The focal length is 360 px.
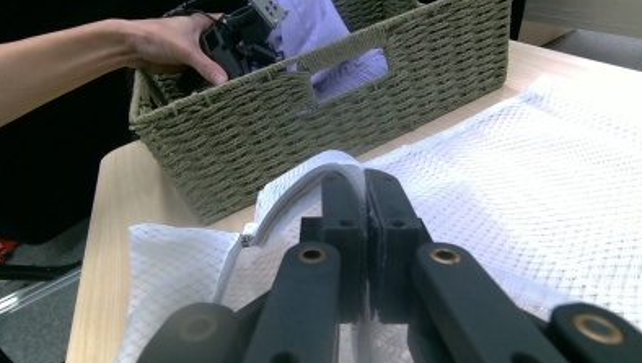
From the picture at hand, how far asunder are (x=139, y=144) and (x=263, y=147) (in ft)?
0.949

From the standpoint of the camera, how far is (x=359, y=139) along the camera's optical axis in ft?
1.201

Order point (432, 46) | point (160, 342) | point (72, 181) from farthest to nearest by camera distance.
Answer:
point (72, 181)
point (432, 46)
point (160, 342)

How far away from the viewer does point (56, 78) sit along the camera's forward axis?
36.7cm

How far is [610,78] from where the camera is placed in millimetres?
369

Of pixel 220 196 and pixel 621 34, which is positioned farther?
pixel 621 34

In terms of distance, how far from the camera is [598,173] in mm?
275

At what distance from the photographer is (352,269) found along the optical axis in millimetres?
80

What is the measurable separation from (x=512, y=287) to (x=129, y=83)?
1.111 m

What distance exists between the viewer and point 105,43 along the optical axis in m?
0.377

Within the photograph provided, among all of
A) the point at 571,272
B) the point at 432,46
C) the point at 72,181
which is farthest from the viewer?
the point at 72,181

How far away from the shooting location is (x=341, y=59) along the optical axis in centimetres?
31.9

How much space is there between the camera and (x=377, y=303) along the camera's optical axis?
83 mm

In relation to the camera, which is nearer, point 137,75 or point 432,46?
point 432,46

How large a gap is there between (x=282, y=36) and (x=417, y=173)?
26.6 centimetres

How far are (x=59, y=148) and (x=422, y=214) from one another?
1169mm

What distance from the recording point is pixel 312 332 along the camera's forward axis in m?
0.051

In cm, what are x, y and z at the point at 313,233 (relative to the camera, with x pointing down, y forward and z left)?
(1.3, 8.8, 0.2)

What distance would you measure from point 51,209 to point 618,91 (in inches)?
56.34

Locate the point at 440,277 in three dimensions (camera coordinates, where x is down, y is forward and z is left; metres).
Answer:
(0.017, 0.063, -0.022)

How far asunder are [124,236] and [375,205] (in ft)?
1.167

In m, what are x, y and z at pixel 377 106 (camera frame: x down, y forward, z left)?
(-0.076, 0.355, -0.057)

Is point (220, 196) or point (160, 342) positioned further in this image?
point (220, 196)
